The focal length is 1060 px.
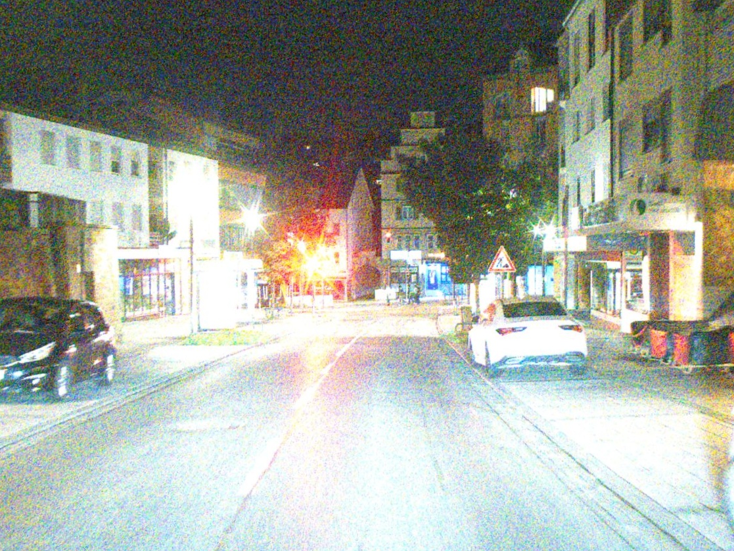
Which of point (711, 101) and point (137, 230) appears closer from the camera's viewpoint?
point (711, 101)

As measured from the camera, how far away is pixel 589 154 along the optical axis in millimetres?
42783

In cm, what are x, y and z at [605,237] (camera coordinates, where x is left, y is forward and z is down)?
(-680, 3026, -105)

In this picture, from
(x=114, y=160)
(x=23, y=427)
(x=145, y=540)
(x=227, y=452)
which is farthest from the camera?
(x=114, y=160)

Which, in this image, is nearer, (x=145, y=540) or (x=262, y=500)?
(x=145, y=540)

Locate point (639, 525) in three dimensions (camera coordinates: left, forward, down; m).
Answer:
(-1.95, 7.54, 1.70)

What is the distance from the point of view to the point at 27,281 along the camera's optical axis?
26437 mm

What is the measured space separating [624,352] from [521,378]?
7163 mm

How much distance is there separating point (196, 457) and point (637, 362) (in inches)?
577

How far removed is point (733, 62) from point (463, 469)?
632 inches

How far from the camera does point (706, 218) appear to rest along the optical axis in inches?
983

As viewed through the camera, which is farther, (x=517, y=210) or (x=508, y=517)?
(x=517, y=210)

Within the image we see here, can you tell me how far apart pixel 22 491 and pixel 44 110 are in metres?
47.2

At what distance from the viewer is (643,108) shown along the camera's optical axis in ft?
99.8

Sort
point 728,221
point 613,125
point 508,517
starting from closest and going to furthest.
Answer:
point 508,517 < point 728,221 < point 613,125

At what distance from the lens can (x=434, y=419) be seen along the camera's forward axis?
45.2 ft

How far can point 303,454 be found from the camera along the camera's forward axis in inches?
408

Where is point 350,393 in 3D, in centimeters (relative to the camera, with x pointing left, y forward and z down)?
(27, 1714, 182)

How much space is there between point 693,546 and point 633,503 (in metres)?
1.54

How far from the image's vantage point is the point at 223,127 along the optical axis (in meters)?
78.7

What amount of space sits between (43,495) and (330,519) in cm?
257

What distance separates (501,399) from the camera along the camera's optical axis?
16.9 m

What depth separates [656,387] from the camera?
17.1 metres
